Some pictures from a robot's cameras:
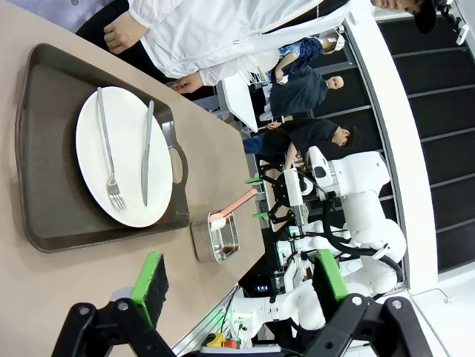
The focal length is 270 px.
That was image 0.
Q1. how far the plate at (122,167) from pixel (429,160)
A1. approx. 362 centimeters

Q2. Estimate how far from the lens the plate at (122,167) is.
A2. approx. 43 centimeters

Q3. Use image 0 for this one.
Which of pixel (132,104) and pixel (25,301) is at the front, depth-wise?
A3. pixel (25,301)

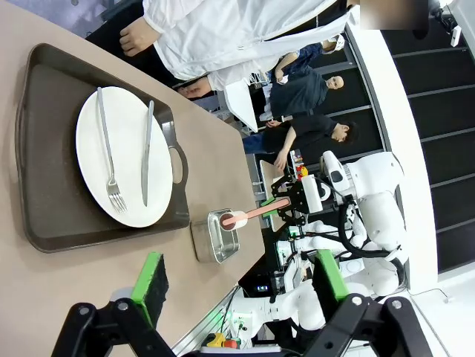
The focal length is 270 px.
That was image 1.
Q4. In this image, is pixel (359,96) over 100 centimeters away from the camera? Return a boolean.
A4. true

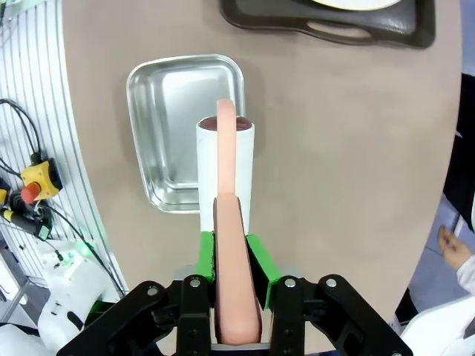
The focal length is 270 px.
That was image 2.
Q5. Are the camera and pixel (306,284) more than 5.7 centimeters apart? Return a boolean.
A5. true

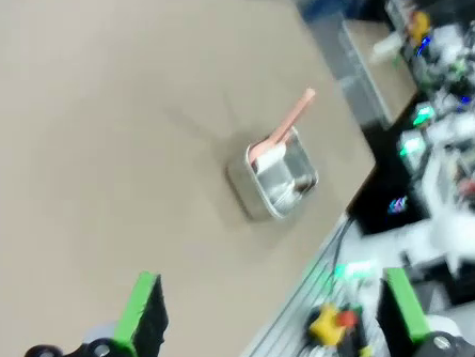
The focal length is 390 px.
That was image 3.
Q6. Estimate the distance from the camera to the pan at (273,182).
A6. approx. 70 centimeters

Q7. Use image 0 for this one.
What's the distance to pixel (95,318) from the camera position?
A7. approx. 10 centimeters

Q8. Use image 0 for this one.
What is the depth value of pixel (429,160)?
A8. approx. 285 centimeters

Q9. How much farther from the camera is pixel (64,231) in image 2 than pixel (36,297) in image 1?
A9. 36 centimeters

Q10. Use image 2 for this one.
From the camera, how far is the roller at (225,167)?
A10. approx. 18 centimeters

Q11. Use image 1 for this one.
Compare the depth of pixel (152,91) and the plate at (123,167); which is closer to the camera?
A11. the plate at (123,167)

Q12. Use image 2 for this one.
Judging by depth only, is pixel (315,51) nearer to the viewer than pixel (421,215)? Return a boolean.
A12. true

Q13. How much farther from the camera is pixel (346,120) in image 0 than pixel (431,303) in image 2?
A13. 169 centimeters

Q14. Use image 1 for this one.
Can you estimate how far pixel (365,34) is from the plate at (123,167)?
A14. approx. 385 centimeters

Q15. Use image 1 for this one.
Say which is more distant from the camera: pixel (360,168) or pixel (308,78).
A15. pixel (308,78)

